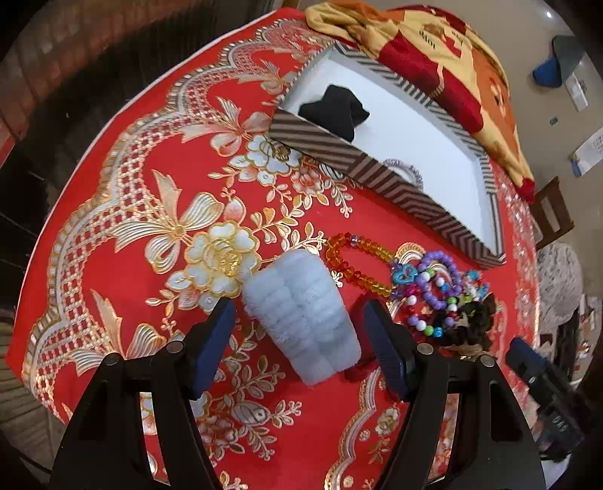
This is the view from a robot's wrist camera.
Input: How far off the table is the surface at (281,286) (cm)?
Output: 3.8 cm
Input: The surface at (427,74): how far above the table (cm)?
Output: 4.3 cm
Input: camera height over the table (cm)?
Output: 15.7 cm
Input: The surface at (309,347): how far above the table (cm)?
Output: 3.1 cm
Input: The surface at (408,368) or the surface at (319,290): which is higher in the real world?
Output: the surface at (408,368)
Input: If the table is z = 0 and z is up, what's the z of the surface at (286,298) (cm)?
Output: 3.8 cm
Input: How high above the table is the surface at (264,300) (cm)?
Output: 3.4 cm
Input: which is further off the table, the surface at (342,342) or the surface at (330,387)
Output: the surface at (342,342)
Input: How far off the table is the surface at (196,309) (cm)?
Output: 0.0 cm
